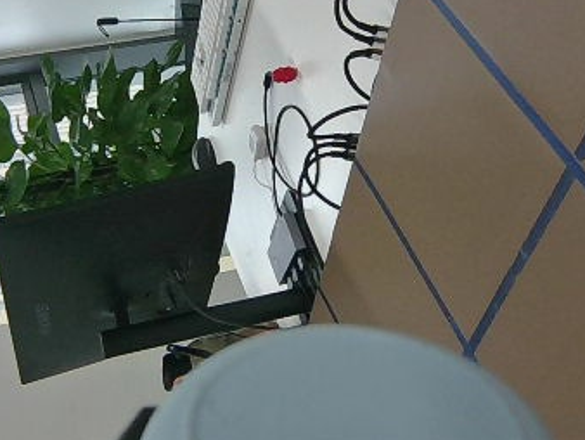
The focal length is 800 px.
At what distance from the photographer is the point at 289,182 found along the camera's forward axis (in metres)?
1.244

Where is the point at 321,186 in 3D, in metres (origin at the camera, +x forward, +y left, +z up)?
(1.088, -0.038, 0.046)

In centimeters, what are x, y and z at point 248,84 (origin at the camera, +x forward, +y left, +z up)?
(133.7, 7.5, 22.9)

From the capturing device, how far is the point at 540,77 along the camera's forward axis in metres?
0.545

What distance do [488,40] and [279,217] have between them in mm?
738

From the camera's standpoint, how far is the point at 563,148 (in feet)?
1.774

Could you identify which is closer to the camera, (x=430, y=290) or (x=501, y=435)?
(x=501, y=435)

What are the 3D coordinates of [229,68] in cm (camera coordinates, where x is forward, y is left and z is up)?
(138.7, 11.1, 26.6)

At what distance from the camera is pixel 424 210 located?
73.8 centimetres

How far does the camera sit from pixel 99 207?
3.253 ft

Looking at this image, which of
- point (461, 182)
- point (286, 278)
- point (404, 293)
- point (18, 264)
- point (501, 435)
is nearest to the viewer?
point (501, 435)

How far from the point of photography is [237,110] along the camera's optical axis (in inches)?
55.86

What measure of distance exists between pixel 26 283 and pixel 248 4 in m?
0.542

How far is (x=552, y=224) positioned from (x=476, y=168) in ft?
0.293

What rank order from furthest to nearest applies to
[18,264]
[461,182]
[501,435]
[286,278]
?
[286,278] > [18,264] > [461,182] > [501,435]

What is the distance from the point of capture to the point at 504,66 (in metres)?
0.577

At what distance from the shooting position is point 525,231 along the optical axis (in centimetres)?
60.3

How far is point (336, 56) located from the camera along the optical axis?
0.991m

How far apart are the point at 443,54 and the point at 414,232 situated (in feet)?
0.623

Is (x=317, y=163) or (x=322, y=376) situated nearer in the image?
(x=322, y=376)

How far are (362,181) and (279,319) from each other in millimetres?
463

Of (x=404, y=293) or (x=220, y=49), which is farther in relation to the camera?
(x=220, y=49)

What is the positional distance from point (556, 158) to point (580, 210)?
0.039m
